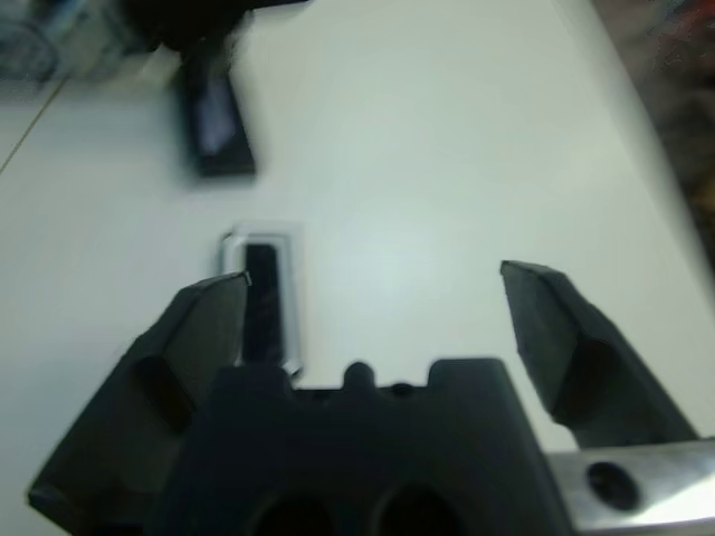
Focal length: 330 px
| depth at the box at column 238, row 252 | 22.2 cm. |
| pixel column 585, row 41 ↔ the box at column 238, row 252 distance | 68.7 cm. |
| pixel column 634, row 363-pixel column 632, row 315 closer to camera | Pixel column 634, row 363. |
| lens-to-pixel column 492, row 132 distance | 39.0 cm. |
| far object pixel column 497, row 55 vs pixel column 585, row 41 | Pixel column 585, row 41. |
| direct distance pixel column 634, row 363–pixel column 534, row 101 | 48.5 cm. |
